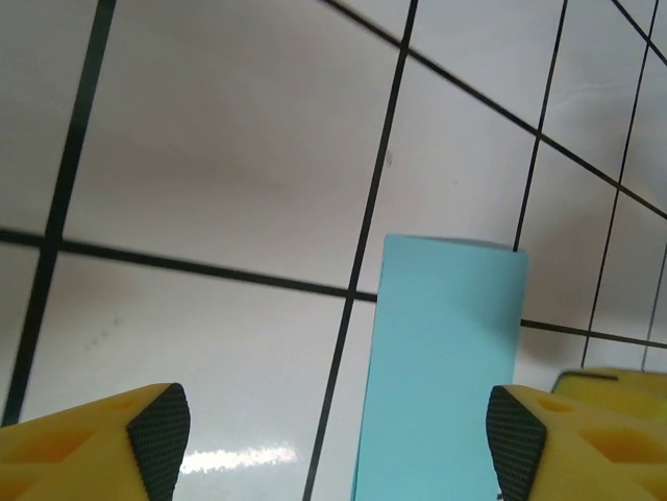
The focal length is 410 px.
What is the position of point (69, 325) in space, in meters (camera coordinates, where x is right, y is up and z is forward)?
(-0.072, -0.020, 0.112)

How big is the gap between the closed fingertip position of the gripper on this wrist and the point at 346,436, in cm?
8.5

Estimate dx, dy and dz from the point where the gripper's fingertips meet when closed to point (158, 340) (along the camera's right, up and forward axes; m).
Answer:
(-0.054, 0.008, 0.031)

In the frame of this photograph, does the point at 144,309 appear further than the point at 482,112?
No

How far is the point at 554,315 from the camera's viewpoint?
246mm

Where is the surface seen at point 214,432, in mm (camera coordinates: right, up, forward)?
(-39, -60, 137)

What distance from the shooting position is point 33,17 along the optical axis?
0.101 m

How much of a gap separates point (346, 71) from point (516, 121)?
0.104 metres

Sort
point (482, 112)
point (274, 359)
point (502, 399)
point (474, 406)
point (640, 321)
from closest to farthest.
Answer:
point (502, 399) < point (274, 359) < point (482, 112) < point (474, 406) < point (640, 321)

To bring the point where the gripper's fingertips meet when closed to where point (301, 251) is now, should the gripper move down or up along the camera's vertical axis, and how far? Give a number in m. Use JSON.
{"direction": "up", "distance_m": 0.035}

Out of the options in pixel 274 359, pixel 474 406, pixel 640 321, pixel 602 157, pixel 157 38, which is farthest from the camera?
pixel 640 321

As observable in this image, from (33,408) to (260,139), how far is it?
10.0 cm

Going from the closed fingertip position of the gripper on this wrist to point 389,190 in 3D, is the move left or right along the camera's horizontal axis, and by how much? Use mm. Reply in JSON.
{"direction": "right", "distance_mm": 22}

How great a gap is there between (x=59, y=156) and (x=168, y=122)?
0.097 feet

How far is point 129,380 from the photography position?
12.1 centimetres

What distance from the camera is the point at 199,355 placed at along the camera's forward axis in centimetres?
13.2

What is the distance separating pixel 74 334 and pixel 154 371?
2.5 centimetres

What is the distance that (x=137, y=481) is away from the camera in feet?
0.241

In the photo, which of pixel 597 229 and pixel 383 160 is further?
pixel 597 229

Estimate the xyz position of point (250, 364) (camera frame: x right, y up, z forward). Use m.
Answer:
(-0.028, -0.038, 0.142)

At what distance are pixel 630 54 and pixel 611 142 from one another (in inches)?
2.29

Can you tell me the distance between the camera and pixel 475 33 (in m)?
0.185

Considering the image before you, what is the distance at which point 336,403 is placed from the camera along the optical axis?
16.3 cm

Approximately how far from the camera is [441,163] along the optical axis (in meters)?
0.181

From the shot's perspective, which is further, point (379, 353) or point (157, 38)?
point (379, 353)

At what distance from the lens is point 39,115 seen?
0.339ft

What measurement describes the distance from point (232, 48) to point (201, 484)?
0.142 meters
